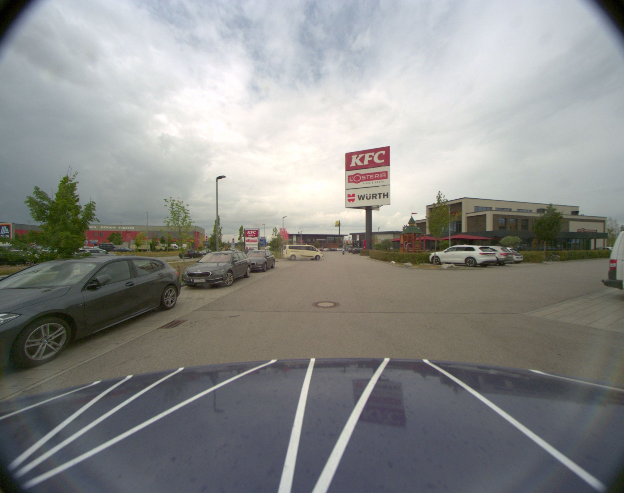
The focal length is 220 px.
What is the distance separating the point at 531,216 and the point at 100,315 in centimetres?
4879

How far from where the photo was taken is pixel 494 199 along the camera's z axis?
3659 cm

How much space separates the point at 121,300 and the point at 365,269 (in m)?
14.8

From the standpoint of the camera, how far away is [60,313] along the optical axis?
10.7 ft

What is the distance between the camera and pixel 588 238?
3172 cm

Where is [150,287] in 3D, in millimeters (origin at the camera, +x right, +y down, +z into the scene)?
(-3736, 877, 5025)

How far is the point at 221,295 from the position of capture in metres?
7.98

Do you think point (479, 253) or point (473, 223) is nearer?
point (479, 253)

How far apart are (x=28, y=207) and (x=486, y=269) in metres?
24.5

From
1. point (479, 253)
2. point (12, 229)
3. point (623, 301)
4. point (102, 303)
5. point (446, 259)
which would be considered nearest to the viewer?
point (102, 303)

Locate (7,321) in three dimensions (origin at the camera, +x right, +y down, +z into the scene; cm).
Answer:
(-383, 90, 274)

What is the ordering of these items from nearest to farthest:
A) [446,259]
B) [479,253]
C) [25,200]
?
[25,200] → [479,253] → [446,259]

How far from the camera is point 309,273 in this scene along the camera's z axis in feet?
46.6

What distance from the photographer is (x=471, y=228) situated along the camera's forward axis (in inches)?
1365

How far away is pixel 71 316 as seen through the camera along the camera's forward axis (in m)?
3.36

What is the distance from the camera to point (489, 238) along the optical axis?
83.4ft

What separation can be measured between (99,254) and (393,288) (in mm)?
30956

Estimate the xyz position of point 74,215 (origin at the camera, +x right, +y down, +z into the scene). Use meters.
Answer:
(-9.96, -1.40, 9.14)

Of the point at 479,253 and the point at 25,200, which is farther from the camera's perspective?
the point at 479,253

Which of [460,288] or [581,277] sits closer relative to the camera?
[460,288]

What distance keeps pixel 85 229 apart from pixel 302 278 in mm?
9653

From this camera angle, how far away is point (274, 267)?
1732cm

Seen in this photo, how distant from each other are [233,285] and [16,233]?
38.0 metres
